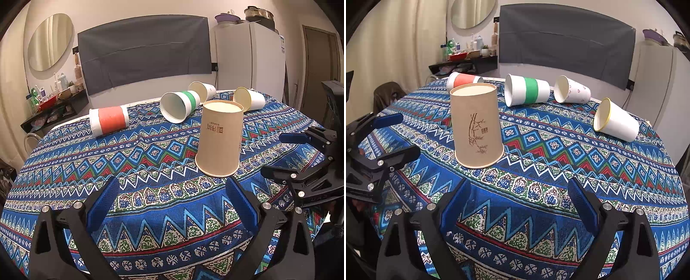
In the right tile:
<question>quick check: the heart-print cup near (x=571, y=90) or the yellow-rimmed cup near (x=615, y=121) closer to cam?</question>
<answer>the yellow-rimmed cup</answer>
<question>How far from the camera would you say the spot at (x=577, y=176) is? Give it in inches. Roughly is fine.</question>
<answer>6 in</answer>
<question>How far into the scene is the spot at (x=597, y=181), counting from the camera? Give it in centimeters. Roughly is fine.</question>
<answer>15 cm</answer>
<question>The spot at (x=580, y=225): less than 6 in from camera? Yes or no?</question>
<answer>yes</answer>
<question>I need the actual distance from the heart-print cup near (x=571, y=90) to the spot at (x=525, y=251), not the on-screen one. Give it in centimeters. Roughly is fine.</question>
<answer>33 cm</answer>
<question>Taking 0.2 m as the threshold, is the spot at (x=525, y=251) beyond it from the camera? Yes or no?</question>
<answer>no</answer>
